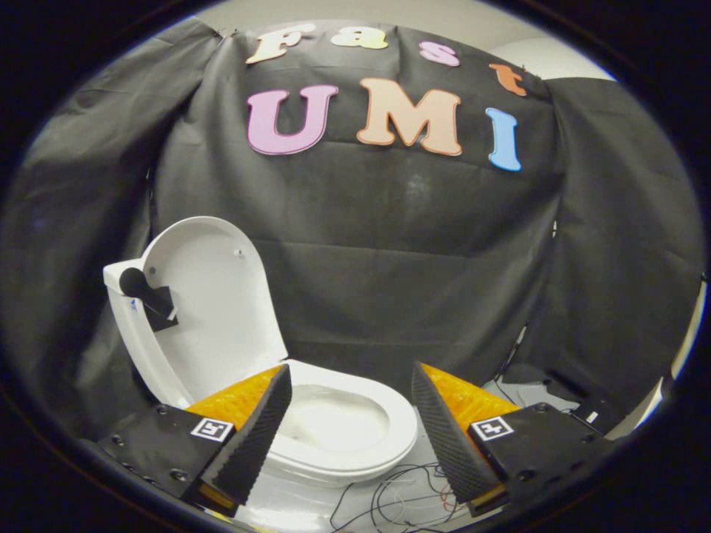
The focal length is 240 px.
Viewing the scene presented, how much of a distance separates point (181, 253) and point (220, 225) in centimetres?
10.6

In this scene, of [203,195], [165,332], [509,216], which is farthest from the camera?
[509,216]

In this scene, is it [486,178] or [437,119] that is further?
[486,178]

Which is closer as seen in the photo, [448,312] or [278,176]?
[278,176]

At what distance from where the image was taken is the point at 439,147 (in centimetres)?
63.7

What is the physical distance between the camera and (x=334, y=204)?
27.89 inches

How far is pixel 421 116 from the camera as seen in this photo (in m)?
0.591

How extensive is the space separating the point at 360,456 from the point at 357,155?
82.2cm

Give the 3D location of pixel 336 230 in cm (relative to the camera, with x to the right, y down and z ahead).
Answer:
(-5.7, -12.6, 73.1)

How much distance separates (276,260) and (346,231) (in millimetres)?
244

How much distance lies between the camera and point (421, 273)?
2.571 ft

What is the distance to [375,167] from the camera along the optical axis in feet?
2.185

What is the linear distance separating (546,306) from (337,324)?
0.959 metres

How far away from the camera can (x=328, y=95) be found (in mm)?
563

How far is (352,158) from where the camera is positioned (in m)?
0.654

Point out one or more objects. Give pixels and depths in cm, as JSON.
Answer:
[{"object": "toilet lid", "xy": [215, 303], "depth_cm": 42.2}]

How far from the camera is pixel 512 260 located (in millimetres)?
807

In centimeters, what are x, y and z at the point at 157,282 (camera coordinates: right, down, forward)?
(-30.8, 2.4, 28.4)
